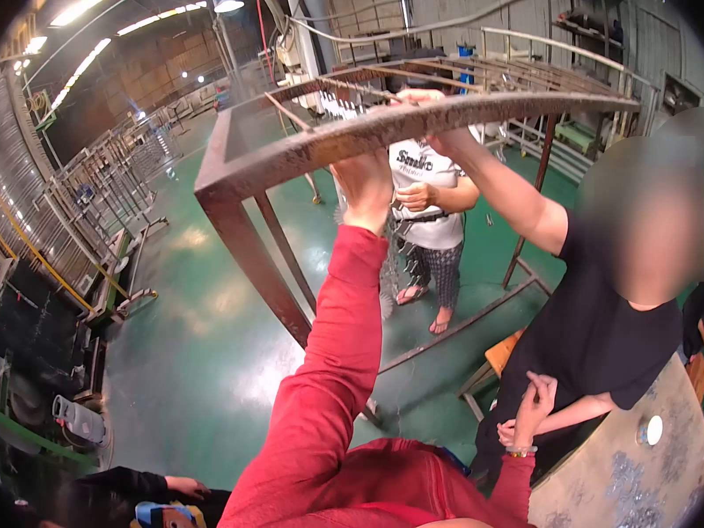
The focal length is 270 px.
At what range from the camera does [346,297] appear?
1.030ft

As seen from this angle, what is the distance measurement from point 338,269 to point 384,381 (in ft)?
4.337

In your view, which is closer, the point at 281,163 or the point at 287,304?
the point at 281,163

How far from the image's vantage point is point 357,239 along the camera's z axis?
0.300 metres

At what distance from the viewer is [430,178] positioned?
33.71 inches

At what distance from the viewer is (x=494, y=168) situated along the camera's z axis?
0.330 meters

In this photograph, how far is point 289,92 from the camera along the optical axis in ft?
1.533

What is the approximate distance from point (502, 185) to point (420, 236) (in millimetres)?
685

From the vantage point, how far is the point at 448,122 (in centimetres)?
23.6

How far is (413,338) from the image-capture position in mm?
1558

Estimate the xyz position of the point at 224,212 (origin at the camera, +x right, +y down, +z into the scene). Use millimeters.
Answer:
(-110, -45, 212)

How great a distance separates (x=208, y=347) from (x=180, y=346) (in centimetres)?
28.5

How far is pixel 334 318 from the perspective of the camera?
319 millimetres

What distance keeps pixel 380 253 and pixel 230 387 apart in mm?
1709

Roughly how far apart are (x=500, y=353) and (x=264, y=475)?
2.966ft

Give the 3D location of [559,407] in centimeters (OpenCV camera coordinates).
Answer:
(53.3, 36.6, 46.4)

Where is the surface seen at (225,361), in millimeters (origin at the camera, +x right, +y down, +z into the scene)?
(-887, 677, 1652)

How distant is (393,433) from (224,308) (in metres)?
1.503

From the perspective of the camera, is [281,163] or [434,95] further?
[434,95]

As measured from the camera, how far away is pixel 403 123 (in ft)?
0.725
